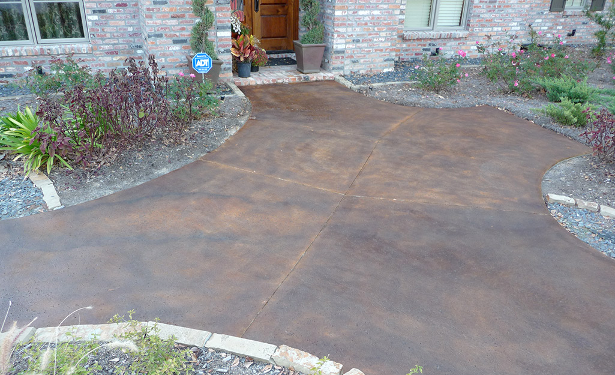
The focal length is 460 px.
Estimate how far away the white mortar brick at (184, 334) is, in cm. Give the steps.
Edge pixels: (156, 327), (210, 337)
Real size ≈ 31.7 cm
Size in pixels = √((210 − 156)² + (337 − 327)²) = 55 px
Distance from the camera = focal length × real size ÷ size in pixels = 460 × 31.7 ÷ 55 = 265.1 cm
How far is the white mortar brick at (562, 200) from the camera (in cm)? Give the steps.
Edge pixels: (545, 197), (575, 202)
Real size ≈ 28.5 cm
Size in pixels = √((575 − 545)² + (202 − 197)²) = 30 px
Distance from the camera = focal length × real size ÷ size in pixels = 460 × 28.5 ÷ 30 = 437.0 cm
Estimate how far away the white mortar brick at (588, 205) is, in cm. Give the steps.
Edge pixels: (576, 203), (598, 207)
Real size ≈ 21.0 cm
Size in pixels = √((598 − 576)² + (207 − 203)²) = 22 px
Distance from the camera = focal length × real size ÷ size in pixels = 460 × 21.0 ÷ 22 = 439.1 cm
